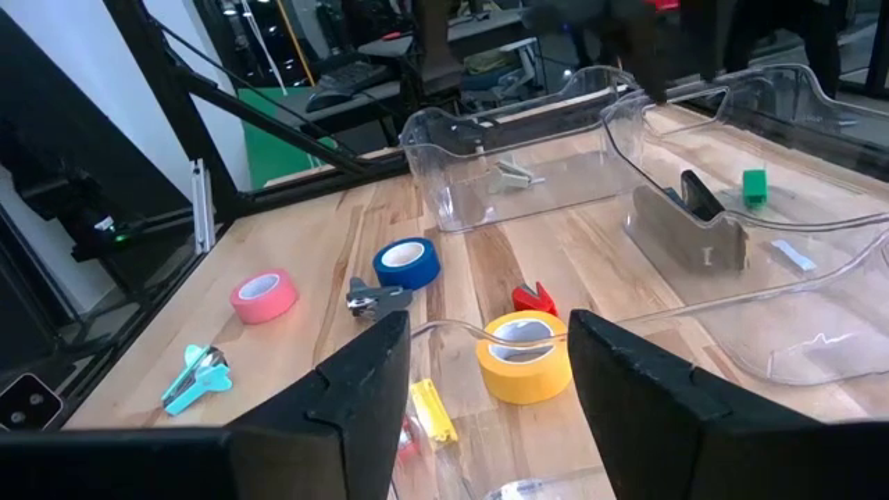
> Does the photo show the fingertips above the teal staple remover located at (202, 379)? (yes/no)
yes
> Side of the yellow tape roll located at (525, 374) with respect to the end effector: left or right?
right
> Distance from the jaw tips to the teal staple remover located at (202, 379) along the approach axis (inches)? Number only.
7.9
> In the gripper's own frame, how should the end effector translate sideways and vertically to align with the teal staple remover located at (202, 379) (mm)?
211 to the left / 165 down
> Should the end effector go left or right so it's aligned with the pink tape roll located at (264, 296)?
left
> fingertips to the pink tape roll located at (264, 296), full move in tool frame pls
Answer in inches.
7.6 to the left / 5.3 down / 11.5 forward
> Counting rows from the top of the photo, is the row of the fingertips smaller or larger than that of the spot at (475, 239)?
larger
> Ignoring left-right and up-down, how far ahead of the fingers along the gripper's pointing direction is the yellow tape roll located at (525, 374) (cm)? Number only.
12.8
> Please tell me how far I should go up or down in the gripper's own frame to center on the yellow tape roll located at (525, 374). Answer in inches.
4.2 down
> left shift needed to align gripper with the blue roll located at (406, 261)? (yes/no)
yes
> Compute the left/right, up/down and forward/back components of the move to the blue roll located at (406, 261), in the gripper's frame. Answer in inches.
2.2 to the left / 4.2 down / 12.2 forward
